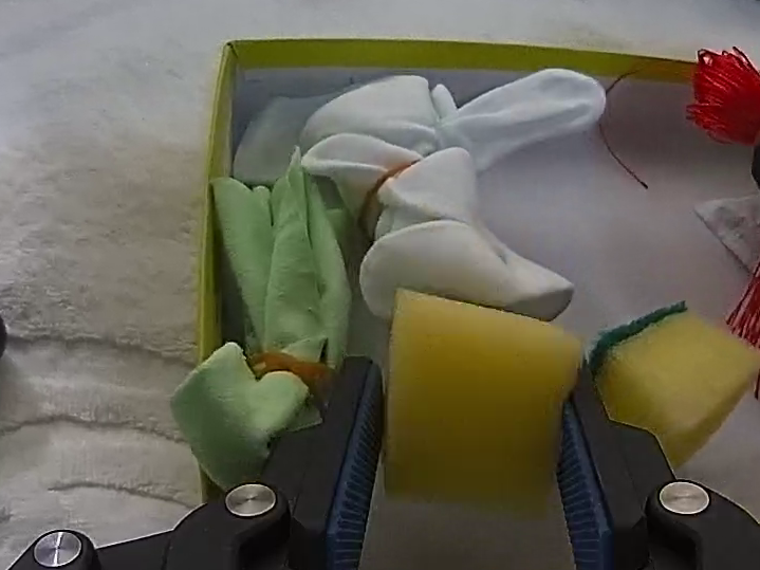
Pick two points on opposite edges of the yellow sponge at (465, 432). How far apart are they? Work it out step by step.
Physical size ~ 3.4 cm
Opposite edges: (451, 500), (493, 308)
Size in the image = sqrt((493 - 451)**2 + (500 - 308)**2) = 197 px
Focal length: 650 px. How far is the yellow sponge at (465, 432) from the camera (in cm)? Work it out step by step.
Distance from the camera = focal length * physical size / size in the image = 650 * 3.4 / 197 = 11.2 cm
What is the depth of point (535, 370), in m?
0.11
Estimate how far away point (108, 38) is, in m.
0.21
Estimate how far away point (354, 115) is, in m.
0.17
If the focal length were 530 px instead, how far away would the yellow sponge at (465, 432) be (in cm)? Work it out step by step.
Distance from the camera = focal length * physical size / size in the image = 530 * 3.4 / 197 = 9.1 cm
